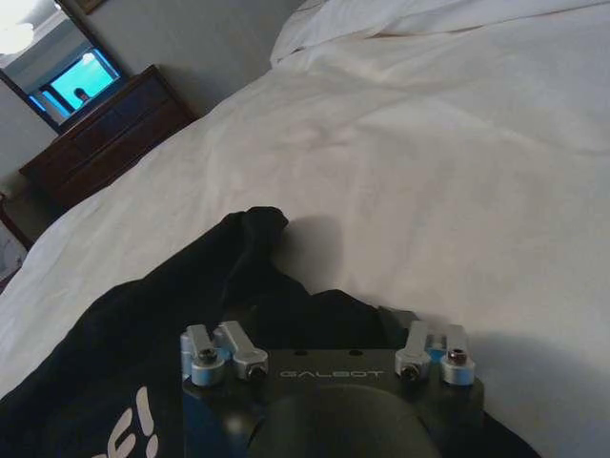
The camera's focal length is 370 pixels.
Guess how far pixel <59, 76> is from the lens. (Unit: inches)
The range from the camera to pixel <59, 76> is 105.5 in.

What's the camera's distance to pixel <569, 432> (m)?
Pixel <569, 432> sits 0.141 m from the camera.

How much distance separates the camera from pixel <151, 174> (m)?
The z-distance from the camera to pixel <151, 174> is 0.894 m.

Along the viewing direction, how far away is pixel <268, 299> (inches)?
The camera sees pixel <268, 299> at a depth of 9.2 in.

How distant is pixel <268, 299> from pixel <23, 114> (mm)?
The 3D distance between pixel <23, 114> and pixel <268, 299> comes to 3339 mm.

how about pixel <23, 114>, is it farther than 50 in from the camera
yes

